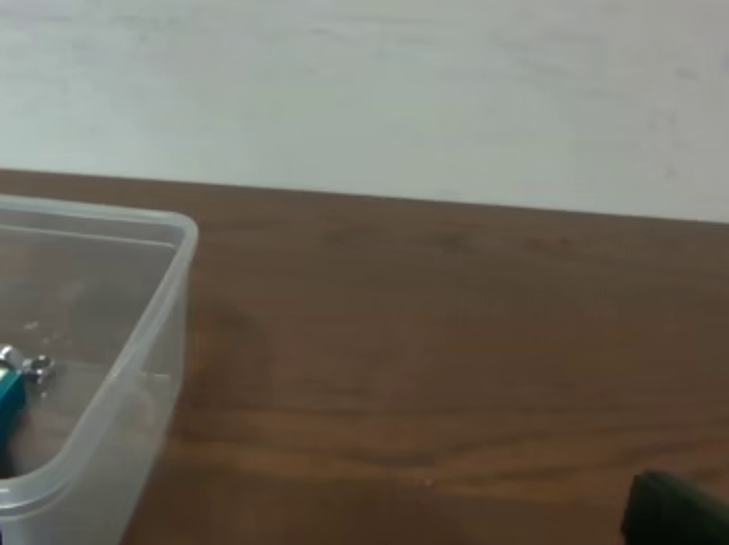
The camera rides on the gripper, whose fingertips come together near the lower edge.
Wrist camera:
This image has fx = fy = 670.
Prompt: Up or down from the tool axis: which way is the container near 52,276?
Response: The gripper should go down.

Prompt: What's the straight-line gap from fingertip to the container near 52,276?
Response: 292 mm in a straight line.

